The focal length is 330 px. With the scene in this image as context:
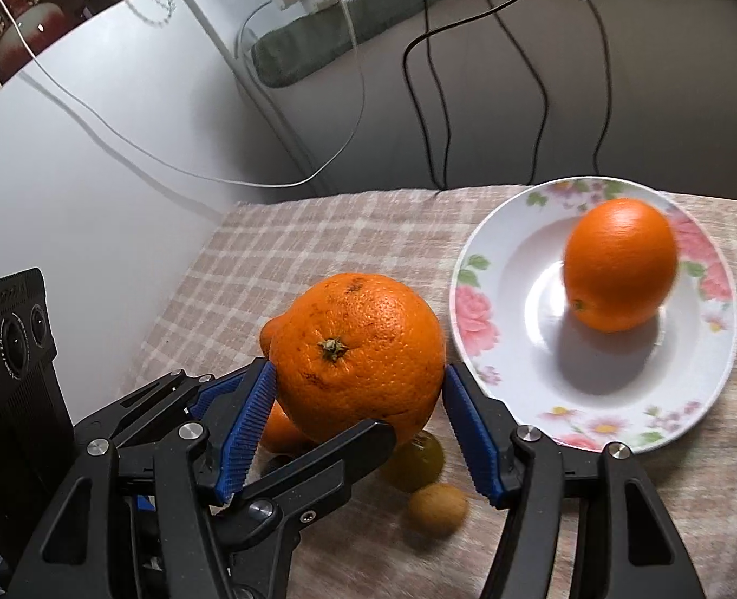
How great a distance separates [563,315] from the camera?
0.173 metres

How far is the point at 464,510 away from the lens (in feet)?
0.425

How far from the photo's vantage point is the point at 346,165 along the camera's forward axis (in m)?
0.515

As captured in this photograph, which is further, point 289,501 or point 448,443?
point 448,443

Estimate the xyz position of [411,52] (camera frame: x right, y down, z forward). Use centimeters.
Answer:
(5.3, -28.4, 30.7)

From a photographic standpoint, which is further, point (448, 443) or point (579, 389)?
point (448, 443)

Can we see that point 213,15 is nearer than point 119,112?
No

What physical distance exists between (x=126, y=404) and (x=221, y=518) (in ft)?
0.370

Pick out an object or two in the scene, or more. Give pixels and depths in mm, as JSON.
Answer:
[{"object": "large orange", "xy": [359, 357], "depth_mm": 106}, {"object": "yellow-green fruit", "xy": [416, 460], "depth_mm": 146}, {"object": "brown fruit", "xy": [438, 511], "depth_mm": 128}, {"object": "plate", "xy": [468, 286], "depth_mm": 187}]

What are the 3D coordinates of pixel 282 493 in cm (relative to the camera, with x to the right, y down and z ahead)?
(-2.3, 5.3, 7.7)

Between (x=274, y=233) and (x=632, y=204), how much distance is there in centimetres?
34.8

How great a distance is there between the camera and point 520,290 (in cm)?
19.0

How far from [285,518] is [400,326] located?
7.0cm

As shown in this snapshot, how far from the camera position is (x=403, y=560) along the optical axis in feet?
0.438

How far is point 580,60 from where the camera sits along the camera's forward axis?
0.736 ft

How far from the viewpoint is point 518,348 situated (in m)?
0.168

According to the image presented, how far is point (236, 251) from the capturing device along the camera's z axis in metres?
0.386

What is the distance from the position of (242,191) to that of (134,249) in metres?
0.199
